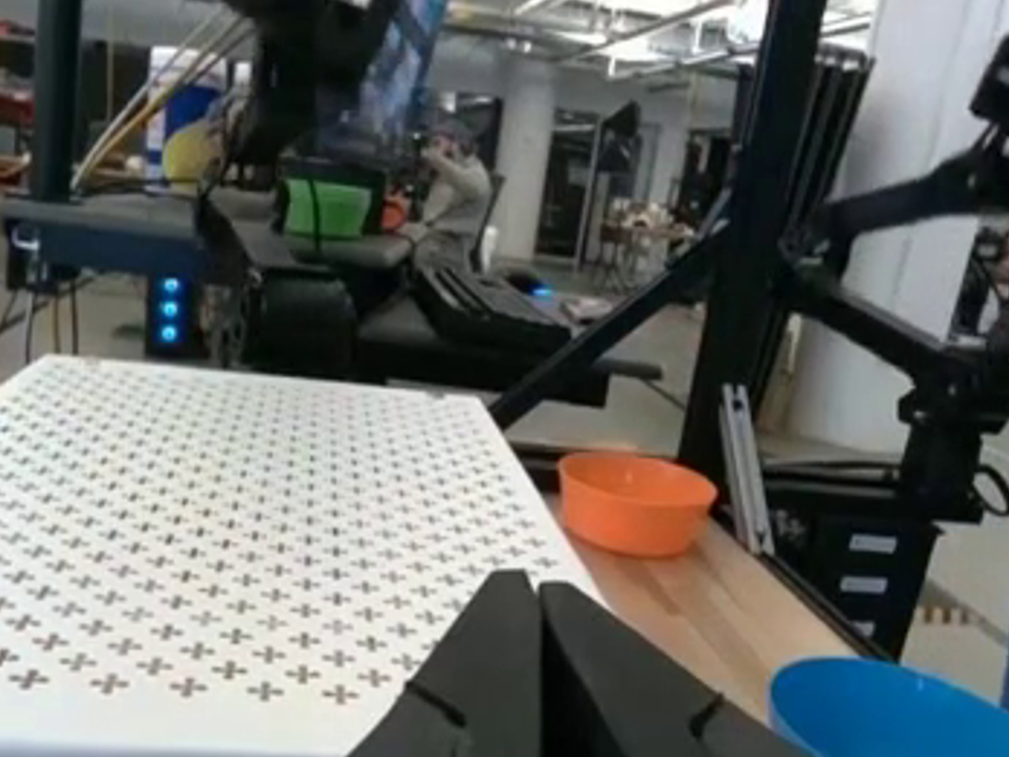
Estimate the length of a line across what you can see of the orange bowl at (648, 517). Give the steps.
Actual span ≈ 11.0 cm
Opposite edges: (560, 497), (707, 513)
Apparent span = √((707 - 560)² + (513 - 497)²) = 148 px
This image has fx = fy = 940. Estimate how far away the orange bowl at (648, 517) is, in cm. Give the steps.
Distance from the camera = focal length · actual span / apparent span = 940 · 11.0 / 148 = 69.9 cm
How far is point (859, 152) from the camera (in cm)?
365.5
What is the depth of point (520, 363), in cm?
108.0
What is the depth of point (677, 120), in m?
4.267
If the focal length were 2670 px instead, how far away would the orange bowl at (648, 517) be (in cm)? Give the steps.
Distance from the camera = focal length · actual span / apparent span = 2670 · 11.0 / 148 = 198.4 cm
